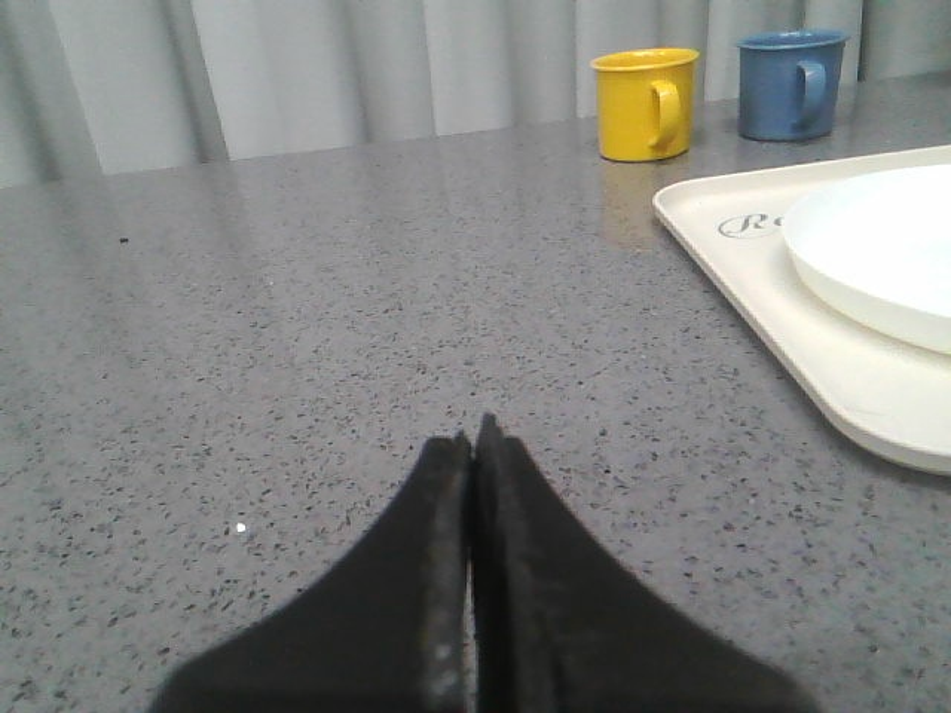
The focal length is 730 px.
Determine the distance from the white plate near (877, 245) to the yellow mug near (647, 101). [millimetres] 217 millimeters.
Looking at the picture, what's the actual width of the yellow mug? [millimetres] 68 millimeters.
Nearer to camera: the yellow mug, or the white plate? The white plate.
